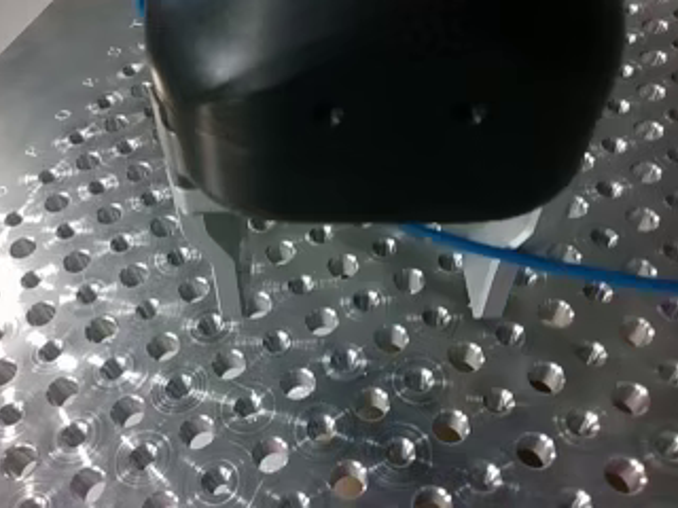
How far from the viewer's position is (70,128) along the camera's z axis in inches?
9.32

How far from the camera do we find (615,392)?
16.3cm

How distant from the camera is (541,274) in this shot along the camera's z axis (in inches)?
7.29

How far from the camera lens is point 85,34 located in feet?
0.895

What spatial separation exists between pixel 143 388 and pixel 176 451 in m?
0.021

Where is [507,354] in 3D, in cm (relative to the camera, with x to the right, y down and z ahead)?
(4.4, 2.7, 17.1)

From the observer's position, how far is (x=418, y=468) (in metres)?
0.153

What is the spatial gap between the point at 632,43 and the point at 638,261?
0.103 meters

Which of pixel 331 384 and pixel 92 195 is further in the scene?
pixel 92 195

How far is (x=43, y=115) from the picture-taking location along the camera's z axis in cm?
24.2

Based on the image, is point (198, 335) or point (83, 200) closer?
point (198, 335)

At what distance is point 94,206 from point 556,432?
0.156 metres

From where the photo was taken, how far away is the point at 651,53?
24.3 cm

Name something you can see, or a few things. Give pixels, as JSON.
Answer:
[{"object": "blue cable", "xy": [600, 274]}]

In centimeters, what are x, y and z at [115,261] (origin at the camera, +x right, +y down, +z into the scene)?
(-6.9, 0.2, 19.7)

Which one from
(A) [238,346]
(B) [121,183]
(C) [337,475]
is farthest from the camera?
(B) [121,183]

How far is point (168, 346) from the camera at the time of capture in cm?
17.8

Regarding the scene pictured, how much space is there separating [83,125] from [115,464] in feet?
0.438
